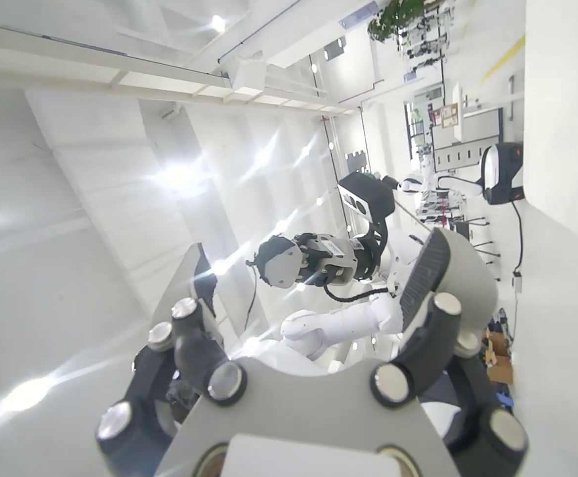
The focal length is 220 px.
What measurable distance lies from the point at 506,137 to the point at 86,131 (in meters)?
4.73

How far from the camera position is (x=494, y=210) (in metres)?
2.89

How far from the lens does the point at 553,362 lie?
169.8 centimetres

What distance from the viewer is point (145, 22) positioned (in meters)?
2.93

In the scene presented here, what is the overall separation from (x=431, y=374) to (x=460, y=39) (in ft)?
19.48

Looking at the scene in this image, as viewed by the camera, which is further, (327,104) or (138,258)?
(327,104)

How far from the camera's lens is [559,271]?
143.5cm

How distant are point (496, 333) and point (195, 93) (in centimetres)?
589.3

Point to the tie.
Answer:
[249, 307]

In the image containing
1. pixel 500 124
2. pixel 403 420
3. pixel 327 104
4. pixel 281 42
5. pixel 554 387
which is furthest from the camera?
pixel 327 104

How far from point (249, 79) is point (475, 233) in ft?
15.40

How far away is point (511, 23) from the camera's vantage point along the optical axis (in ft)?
5.60

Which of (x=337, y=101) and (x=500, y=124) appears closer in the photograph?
(x=500, y=124)

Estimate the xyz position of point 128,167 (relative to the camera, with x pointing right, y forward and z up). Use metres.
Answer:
(-1.925, 2.864, 0.880)

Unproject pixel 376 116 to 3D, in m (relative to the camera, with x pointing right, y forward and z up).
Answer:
(2.679, 6.163, 3.715)

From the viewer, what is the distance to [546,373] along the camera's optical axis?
1.85 m

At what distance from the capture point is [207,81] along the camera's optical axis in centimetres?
289.2

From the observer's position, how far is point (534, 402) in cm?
210.6
